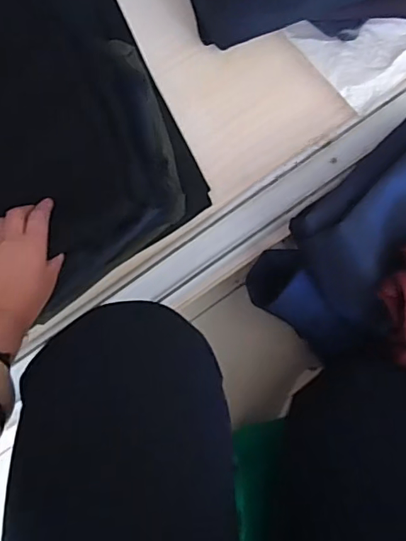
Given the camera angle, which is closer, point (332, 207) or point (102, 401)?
point (102, 401)

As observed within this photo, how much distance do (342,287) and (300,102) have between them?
228 mm

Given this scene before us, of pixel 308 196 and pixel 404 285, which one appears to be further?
pixel 308 196

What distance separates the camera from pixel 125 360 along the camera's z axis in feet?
1.402

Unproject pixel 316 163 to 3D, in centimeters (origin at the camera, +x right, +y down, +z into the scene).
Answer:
(13.7, -13.1, 58.6)

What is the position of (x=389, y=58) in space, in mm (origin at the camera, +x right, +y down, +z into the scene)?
(220, -250, 554)

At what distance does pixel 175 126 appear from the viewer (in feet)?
1.969

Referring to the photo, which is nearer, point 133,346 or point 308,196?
point 133,346

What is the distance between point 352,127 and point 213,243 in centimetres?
21.7

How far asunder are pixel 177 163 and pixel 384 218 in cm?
24.5

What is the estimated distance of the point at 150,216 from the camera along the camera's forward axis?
57.4 centimetres

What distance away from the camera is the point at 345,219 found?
50.6 cm

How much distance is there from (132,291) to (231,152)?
0.672ft

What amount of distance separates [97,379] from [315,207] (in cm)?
26.5

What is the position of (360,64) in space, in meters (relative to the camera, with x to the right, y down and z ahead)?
(0.187, -0.245, 0.557)

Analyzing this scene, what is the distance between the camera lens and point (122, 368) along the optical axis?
42.6 centimetres

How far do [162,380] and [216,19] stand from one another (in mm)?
404

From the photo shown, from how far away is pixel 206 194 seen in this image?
1.980 ft

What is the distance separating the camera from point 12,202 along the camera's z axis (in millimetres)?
576

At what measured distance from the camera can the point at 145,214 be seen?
0.572 metres

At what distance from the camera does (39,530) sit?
15.86 inches

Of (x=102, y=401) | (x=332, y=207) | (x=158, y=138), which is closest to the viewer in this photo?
(x=102, y=401)

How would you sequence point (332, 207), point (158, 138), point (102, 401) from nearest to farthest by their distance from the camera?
point (102, 401) → point (332, 207) → point (158, 138)
